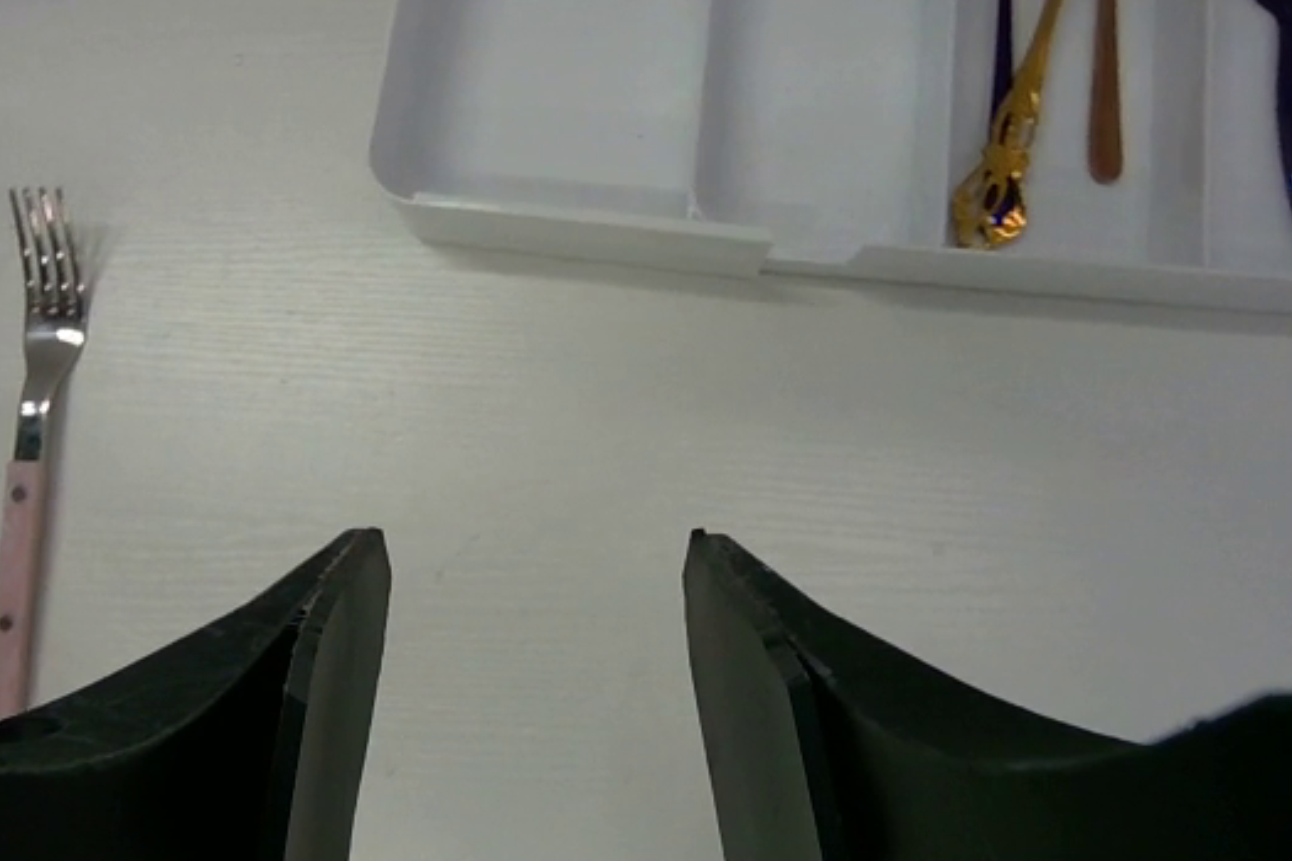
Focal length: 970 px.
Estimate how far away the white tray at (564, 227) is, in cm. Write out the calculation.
Physical size ≈ 30.2 cm
Edges: (398, 14), (1269, 72)
Size in pixels = √((1269 - 398)² + (72 - 14)²) = 873 px
Distance = focal length · physical size / size in pixels = 970 · 30.2 / 873 = 33.6 cm
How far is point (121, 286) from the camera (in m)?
0.362
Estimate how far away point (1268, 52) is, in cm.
33.0
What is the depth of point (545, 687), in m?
0.327
